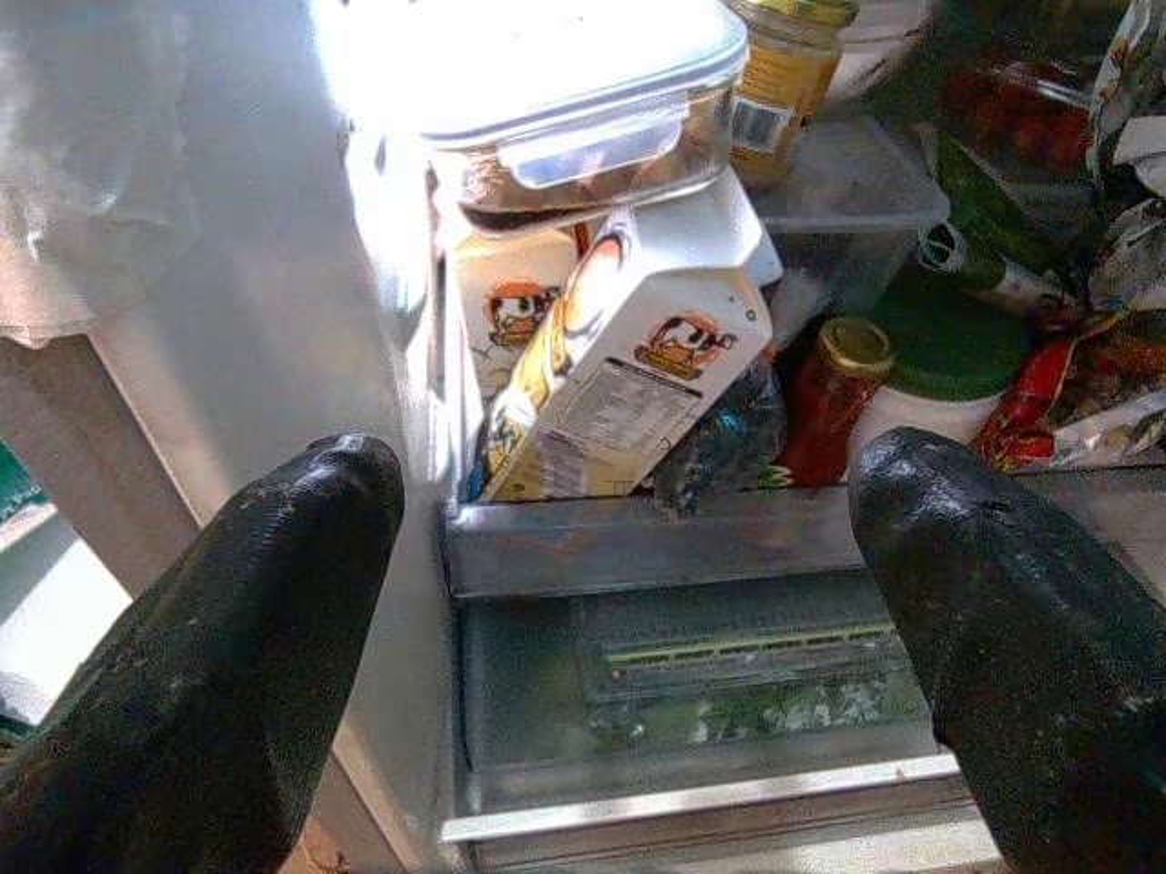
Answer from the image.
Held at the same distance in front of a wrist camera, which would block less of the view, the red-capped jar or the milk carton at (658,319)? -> The red-capped jar.
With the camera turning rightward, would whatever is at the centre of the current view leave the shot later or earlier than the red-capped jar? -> Earlier.
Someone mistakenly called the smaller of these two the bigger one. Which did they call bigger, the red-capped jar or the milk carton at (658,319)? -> The red-capped jar.
